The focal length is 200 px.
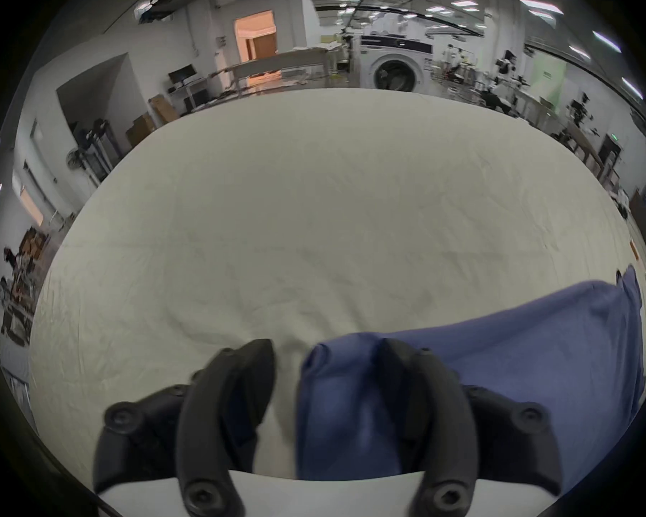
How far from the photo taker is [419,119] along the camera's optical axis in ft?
0.939

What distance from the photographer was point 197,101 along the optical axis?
11.221 ft

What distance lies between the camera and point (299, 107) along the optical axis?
1.108 ft

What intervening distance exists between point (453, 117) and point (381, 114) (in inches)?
7.02

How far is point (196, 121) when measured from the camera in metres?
0.417

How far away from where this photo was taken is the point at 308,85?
10.766 feet

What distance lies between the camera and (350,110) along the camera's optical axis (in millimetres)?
309

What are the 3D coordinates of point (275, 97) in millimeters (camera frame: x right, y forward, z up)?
(-132, 428, 440)

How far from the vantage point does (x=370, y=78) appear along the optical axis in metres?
1.140

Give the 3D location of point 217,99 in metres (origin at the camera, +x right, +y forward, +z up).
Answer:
(-2.736, 3.673, 4.055)

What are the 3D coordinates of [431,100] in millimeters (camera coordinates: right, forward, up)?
(287, 376, 419)

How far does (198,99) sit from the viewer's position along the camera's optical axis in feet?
11.187

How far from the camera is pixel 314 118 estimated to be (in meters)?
0.294
